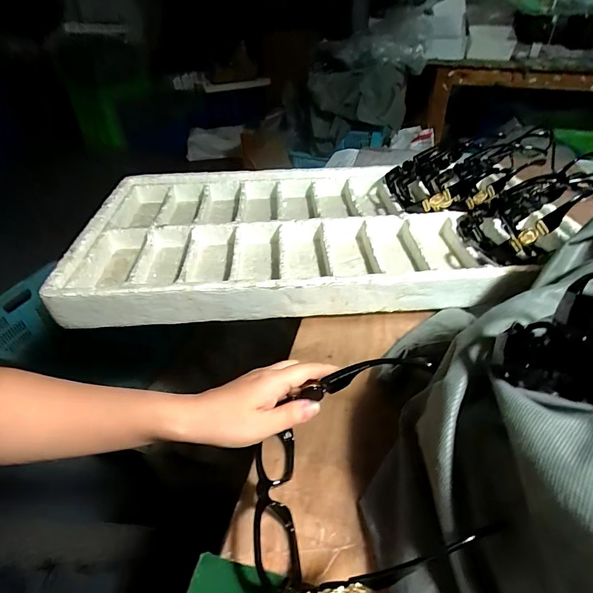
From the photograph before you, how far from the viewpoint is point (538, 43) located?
2.011m

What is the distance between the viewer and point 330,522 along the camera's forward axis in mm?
295

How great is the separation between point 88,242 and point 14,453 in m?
0.305

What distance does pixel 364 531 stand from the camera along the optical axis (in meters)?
0.285

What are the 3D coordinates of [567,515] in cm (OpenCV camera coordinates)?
(12.6, 10.1, 17.2)

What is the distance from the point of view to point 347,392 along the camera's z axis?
0.386 metres

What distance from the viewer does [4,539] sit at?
0.480m

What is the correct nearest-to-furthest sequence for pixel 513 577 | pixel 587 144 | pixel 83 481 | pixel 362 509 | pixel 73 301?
1. pixel 513 577
2. pixel 362 509
3. pixel 73 301
4. pixel 83 481
5. pixel 587 144

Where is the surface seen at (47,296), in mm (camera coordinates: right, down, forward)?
(-284, 0, 422)

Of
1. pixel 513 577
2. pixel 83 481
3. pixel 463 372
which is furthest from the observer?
pixel 83 481

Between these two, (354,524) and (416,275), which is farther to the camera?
(416,275)

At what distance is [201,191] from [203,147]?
6.122 ft

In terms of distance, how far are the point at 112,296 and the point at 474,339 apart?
376 millimetres

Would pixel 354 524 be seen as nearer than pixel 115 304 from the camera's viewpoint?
Yes

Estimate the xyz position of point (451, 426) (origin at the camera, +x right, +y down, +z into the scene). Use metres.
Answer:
(0.104, 0.088, 0.250)

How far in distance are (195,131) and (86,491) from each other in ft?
6.567

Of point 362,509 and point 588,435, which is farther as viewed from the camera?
point 362,509

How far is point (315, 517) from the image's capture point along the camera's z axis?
29.8 centimetres

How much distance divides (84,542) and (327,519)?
0.406 meters

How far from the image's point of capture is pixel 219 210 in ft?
2.199

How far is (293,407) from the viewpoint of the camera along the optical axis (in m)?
0.315

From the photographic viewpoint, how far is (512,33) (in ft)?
6.507

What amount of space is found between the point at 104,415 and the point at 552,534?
29.6 centimetres
